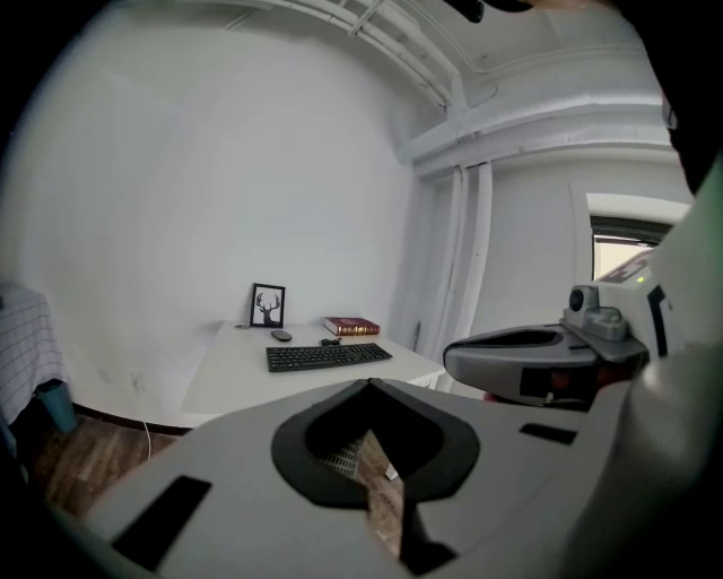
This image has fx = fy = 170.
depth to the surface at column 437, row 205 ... 130.4 cm
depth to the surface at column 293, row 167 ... 72.3 cm
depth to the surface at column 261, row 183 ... 66.1 cm
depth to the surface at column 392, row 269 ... 116.4 cm
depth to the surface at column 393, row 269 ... 116.8 cm
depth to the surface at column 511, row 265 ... 81.8 cm
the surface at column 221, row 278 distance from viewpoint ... 63.9 cm
